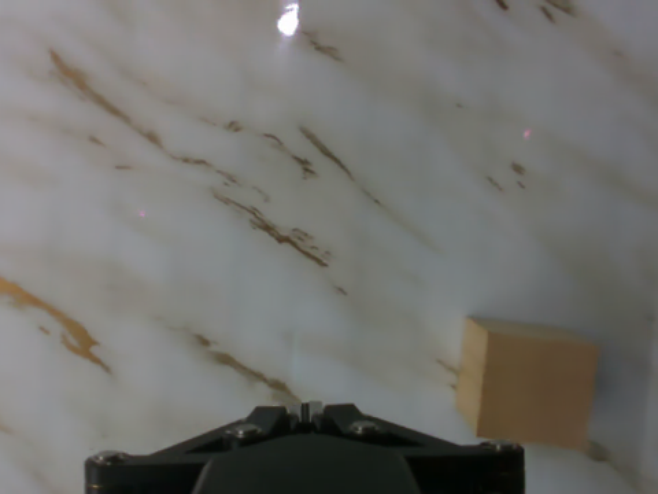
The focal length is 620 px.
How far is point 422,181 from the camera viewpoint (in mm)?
401

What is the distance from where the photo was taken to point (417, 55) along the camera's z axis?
40.0cm

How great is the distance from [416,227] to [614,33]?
17.5 cm

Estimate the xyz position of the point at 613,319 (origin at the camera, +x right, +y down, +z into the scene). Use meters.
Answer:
(0.181, 0.046, 0.400)

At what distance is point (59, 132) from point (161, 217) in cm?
8.7

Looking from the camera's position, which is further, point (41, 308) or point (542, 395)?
point (41, 308)

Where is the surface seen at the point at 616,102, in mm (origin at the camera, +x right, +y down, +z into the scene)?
(182, -92, 398)

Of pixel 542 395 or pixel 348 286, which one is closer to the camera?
pixel 542 395

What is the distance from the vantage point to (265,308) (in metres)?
0.40

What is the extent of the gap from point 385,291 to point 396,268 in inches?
0.66

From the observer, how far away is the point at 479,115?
1.311 ft

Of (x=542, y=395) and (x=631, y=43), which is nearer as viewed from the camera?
(x=542, y=395)

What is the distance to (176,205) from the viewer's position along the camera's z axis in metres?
0.40

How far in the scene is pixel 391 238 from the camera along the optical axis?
40.2 centimetres

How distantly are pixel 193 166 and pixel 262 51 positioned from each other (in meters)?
0.09

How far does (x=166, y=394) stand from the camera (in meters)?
0.41

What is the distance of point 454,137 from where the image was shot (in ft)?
1.31

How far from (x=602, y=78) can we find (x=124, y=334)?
349 mm

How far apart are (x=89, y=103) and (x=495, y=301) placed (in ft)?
0.96

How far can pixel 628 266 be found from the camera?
15.72 inches

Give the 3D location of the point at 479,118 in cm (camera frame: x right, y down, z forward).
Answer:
(9.6, -8.2, 40.0)
